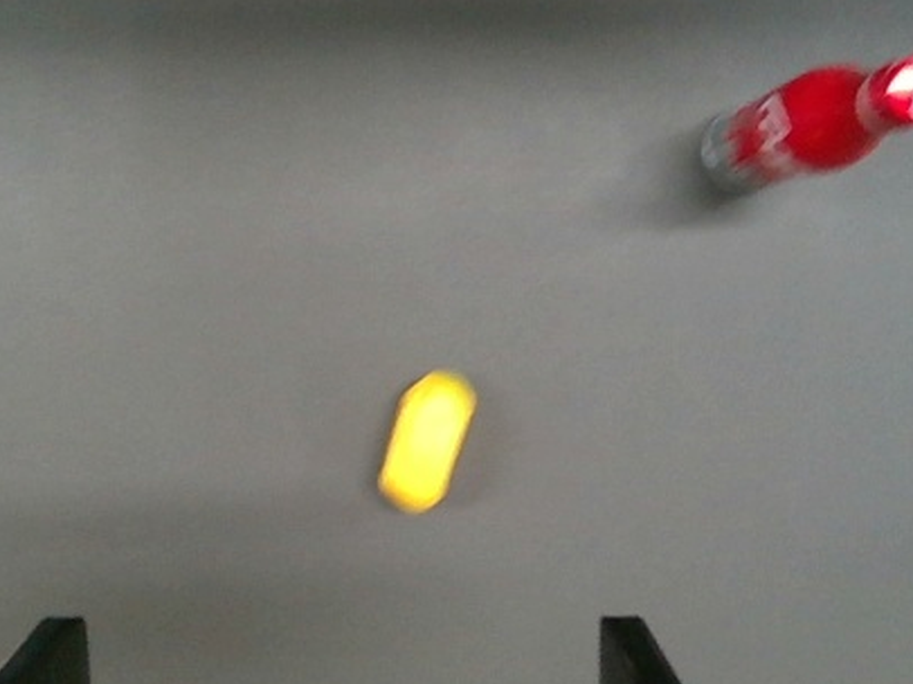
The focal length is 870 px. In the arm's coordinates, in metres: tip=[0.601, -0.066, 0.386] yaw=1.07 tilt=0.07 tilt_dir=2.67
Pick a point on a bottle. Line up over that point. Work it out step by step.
Bottle: pixel (830, 115)
Spot straight below the gripper: (377, 383)
Offset right in the image ~ 0.213 m
Offset up in the image ~ 0.136 m
Image right, in the arm's axes = (cos(yaw), sin(yaw)) = (cos(1.07), sin(1.07)) = (0.480, 0.877)
Image up, in the arm's axes = (-sin(yaw), cos(yaw)) = (-0.877, 0.480)
Move = offset right * image right + offset up * image up = 0.213 * (0.480, 0.877) + 0.136 * (-0.877, 0.480) = (-0.017, 0.252) m
New position = tip + move = (0.601, -0.066) + (-0.017, 0.252) = (0.584, 0.186) m
Distance to move = sqrt((-0.017)**2 + 0.252**2) = 0.253 m
Lined up before the move (within 0.02 m)? 0.253 >= 0.02, so no
